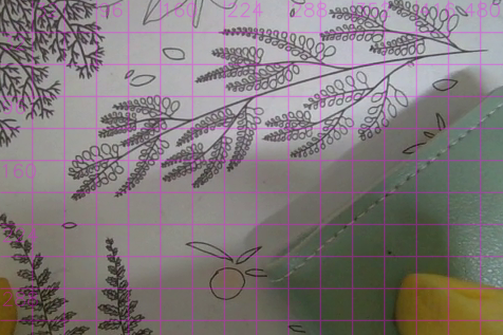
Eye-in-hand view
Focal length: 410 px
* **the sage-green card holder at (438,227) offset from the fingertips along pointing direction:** 5 millimetres.
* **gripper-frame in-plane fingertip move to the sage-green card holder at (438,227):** 51 millimetres right, 15 millimetres up.
